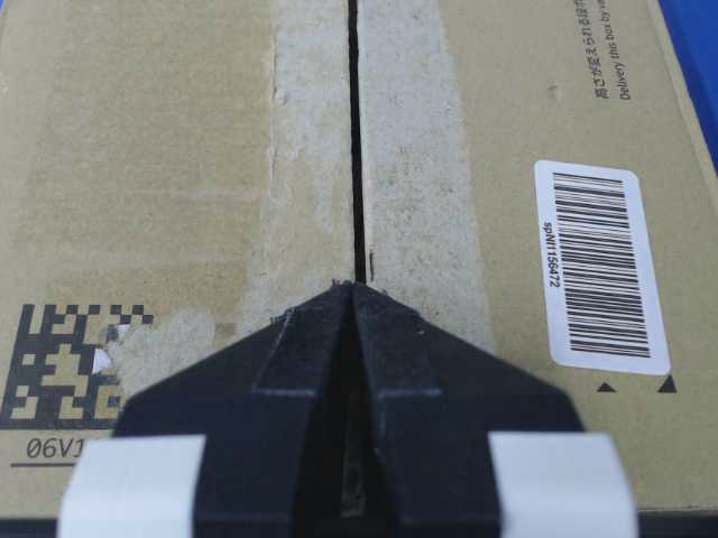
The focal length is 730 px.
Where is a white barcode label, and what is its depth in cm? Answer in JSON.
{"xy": [604, 316], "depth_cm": 17.3}
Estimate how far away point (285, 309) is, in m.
0.168
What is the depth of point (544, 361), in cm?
16.6
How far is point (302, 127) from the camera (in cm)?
19.5
